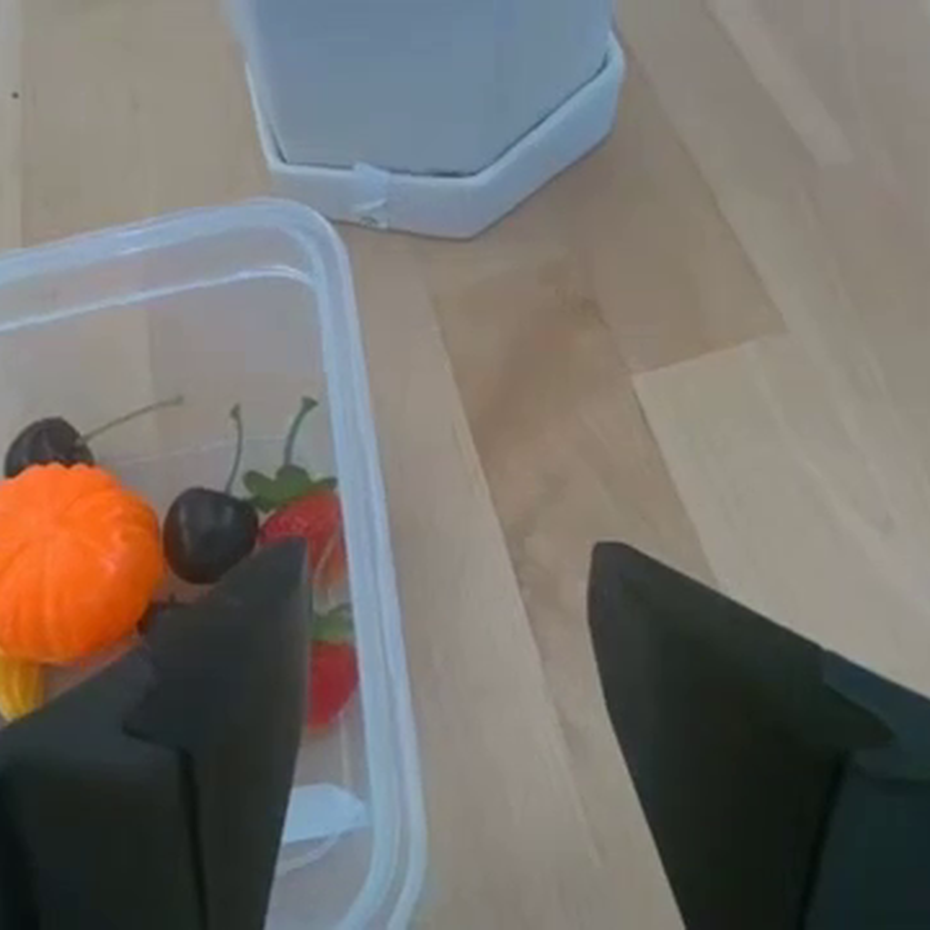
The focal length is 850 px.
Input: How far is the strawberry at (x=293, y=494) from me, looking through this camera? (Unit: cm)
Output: Looks like 22.1 cm.
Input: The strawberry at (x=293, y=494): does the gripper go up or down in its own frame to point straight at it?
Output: Go down.
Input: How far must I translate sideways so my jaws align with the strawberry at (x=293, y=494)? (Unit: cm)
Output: 3.0 cm left, roughly.
